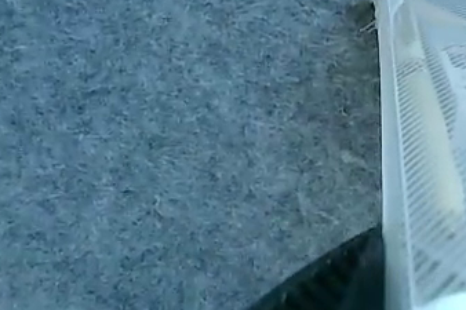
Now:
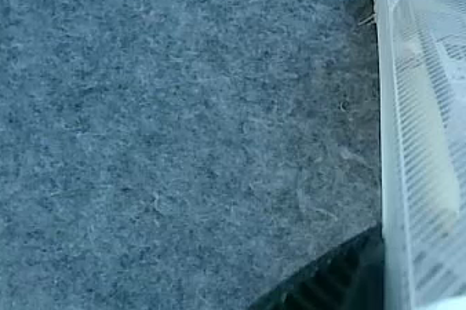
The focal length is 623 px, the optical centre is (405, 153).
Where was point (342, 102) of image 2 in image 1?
[343, 106]
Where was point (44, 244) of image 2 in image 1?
[46, 246]
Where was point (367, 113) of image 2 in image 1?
[368, 117]
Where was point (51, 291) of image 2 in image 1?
[52, 293]
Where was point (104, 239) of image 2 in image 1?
[105, 240]
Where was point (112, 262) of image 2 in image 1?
[113, 264]
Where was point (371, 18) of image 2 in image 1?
[372, 24]
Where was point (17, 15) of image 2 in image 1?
[20, 18]
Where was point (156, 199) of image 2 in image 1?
[157, 201]
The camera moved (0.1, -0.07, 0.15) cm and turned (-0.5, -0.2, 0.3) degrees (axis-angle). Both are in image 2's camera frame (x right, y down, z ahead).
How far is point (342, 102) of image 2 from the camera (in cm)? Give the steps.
Same point in image 1: (343, 106)
Lens distortion: small
With the camera's turn undone = (343, 106) rotated by (0.5, 0.2, -0.3) degrees = (345, 101)
Shift in x = 345 - 342 = 3 px, too small to triangulate
Depth ≈ 26.3 cm
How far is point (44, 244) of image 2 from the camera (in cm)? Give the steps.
Same point in image 1: (46, 246)
Lens distortion: small
With the camera's turn undone = (46, 246) rotated by (0.5, 0.2, -0.3) degrees = (50, 242)
Shift in x = 50 - 44 = 6 px, too small to triangulate
Depth ≈ 24.0 cm
